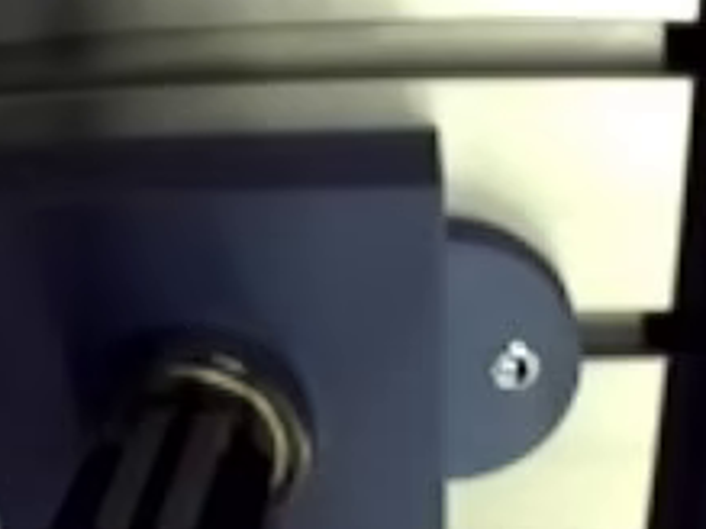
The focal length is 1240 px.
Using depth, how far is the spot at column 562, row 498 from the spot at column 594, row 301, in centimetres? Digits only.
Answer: 4.0
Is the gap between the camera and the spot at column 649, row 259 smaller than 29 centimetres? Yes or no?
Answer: yes
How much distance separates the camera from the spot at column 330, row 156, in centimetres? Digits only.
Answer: 18.0
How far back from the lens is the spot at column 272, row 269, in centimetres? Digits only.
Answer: 17.6
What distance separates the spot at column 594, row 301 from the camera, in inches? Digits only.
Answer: 8.0
